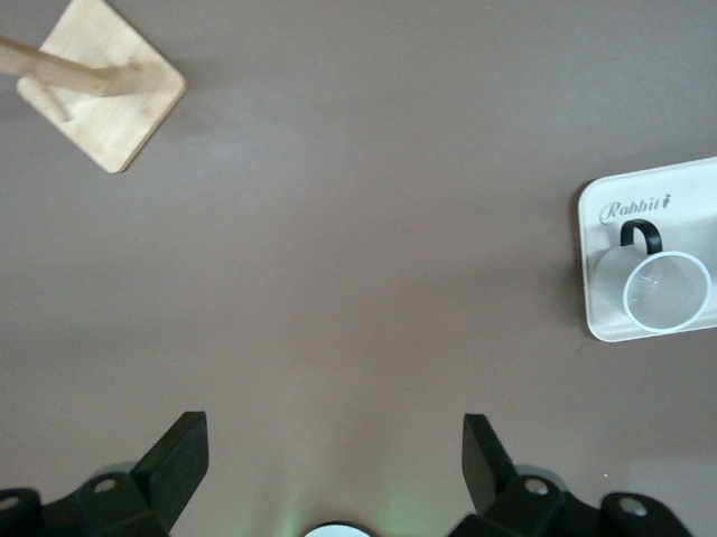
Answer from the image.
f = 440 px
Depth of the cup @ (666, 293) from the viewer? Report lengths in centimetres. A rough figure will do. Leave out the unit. 54
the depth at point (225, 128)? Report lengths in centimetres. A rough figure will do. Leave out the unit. 55
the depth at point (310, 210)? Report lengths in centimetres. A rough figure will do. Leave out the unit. 57
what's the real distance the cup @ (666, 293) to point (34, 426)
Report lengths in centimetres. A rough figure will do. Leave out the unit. 93
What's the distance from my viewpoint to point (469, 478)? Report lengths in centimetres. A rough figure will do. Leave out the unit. 14
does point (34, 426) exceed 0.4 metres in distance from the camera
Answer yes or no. Yes.
